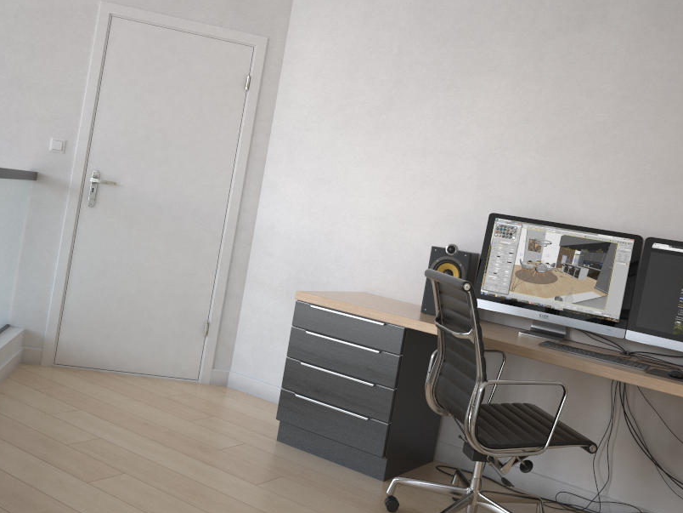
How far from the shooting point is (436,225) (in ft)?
13.0

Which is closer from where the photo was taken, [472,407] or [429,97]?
[472,407]

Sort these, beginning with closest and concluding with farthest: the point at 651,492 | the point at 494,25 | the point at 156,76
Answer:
the point at 651,492 < the point at 494,25 < the point at 156,76

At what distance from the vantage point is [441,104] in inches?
156

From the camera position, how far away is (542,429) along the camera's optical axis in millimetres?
2904

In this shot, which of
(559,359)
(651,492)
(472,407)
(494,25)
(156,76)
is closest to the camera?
(472,407)

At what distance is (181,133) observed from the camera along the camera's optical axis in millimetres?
4502

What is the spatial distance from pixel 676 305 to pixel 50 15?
3650 mm

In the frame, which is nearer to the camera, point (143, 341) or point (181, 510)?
point (181, 510)

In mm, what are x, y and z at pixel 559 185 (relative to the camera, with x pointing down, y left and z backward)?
(-340, -1053, -3593)

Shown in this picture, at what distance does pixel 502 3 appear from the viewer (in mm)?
3799

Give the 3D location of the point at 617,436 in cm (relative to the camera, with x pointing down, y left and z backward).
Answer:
(82, -125, -340)

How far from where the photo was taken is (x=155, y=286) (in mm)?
4552

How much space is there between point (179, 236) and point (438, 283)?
6.63ft

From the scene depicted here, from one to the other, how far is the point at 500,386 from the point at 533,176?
1048 millimetres

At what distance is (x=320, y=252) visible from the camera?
14.3 feet

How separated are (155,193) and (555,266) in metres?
2.38

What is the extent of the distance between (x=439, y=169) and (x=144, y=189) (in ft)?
5.79

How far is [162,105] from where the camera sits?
4467 mm

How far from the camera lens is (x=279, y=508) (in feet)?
9.66

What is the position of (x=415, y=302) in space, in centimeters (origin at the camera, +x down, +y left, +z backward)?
(24, -40, -400)

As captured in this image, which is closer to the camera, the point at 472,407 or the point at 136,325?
the point at 472,407

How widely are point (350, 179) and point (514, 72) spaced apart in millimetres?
1089
